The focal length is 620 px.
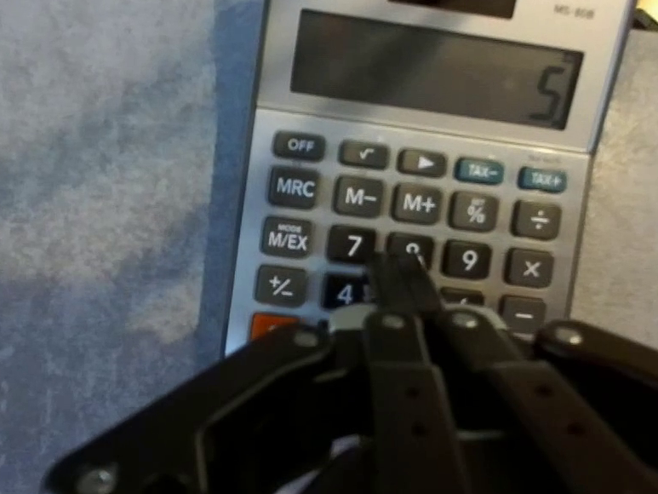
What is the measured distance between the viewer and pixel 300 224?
0.178 meters

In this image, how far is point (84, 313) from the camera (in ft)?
0.607

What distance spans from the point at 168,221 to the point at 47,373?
0.059m

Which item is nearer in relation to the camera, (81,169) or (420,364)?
(420,364)

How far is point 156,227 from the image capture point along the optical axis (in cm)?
18.7

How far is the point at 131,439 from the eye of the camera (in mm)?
92

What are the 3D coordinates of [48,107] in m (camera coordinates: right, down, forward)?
(-0.084, -0.042, 0.180)

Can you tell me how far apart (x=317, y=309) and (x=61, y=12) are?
4.61 inches

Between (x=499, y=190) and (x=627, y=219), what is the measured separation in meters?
0.053

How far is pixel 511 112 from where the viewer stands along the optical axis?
184 mm

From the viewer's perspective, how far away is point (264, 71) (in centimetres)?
17.2

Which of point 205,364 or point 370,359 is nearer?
point 370,359

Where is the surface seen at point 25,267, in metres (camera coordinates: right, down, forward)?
(-0.091, 0.006, 0.182)

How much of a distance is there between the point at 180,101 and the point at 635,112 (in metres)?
0.146

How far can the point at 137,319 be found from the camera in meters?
0.188

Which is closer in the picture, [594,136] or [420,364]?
[420,364]

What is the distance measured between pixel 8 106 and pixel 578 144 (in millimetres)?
169

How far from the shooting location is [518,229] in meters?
0.188

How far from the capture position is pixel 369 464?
9.0 centimetres

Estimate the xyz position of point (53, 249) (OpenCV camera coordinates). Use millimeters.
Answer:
(-83, 1, 183)

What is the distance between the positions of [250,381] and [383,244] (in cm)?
8.7
